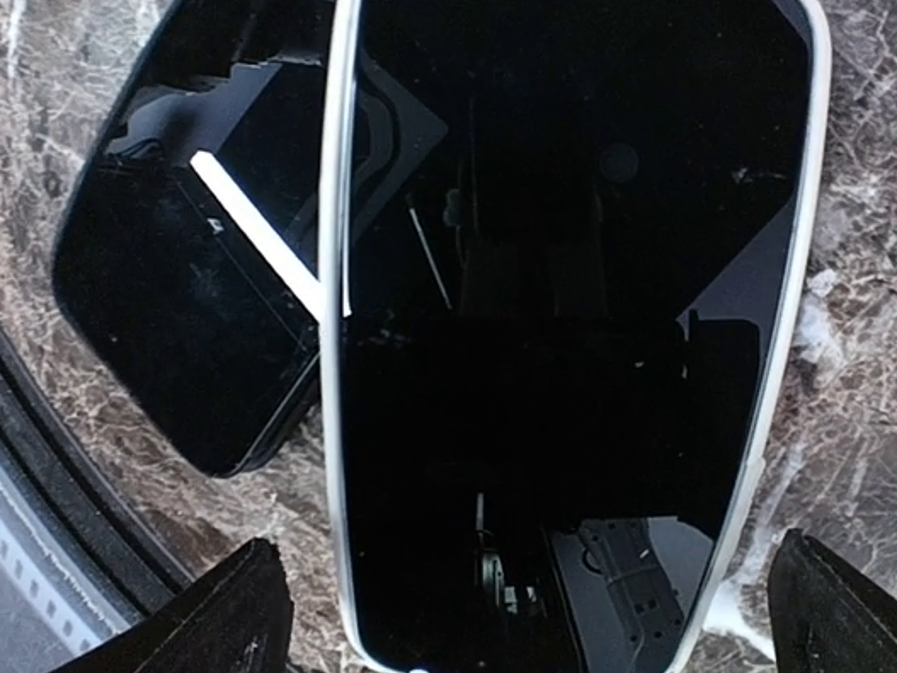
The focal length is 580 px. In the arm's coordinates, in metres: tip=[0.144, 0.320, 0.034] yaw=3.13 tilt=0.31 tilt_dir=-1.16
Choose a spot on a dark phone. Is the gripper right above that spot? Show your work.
Dark phone: at (164, 278)
Spot straight below the gripper: (535, 560)
Error right in the image: about -0.077 m
Error up in the image: about 0.051 m
Image right, in the arm's axes = (cos(yaw), sin(yaw)) = (cos(3.13), sin(3.13)) = (-1.000, 0.012)
Image up, in the arm's axes = (-sin(yaw), cos(yaw)) = (-0.012, -1.000)
Move = error right * image right + error up * image up = -0.077 * (-1.000, 0.012) + 0.051 * (-0.012, -1.000) = (0.076, -0.052) m
Target = tip + move = (0.144, 0.320) + (0.076, -0.052) = (0.220, 0.268) m
Length of the move = sqrt(0.076^2 + (-0.052)^2) = 0.092 m
Lined up (within 0.02 m)? 0.092 >= 0.02, so no
